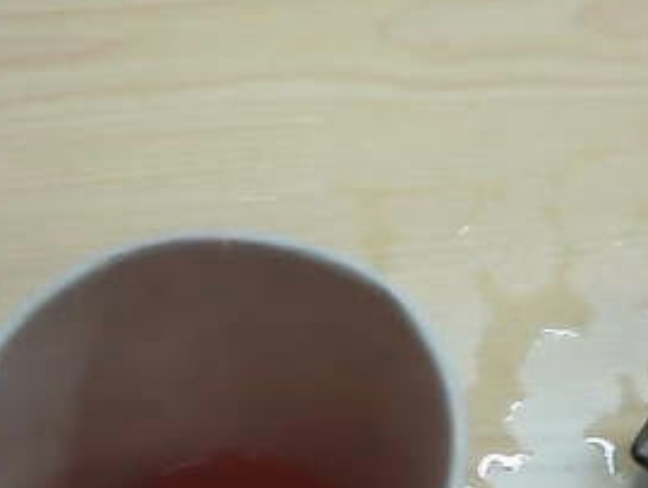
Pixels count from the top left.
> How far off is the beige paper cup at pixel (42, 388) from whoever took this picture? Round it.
7 in.
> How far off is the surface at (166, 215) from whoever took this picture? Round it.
12 in.
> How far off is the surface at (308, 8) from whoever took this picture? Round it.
14 in.
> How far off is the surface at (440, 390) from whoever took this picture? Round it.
6 in.
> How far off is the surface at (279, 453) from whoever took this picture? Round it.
9 in.
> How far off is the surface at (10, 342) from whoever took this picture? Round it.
6 in.
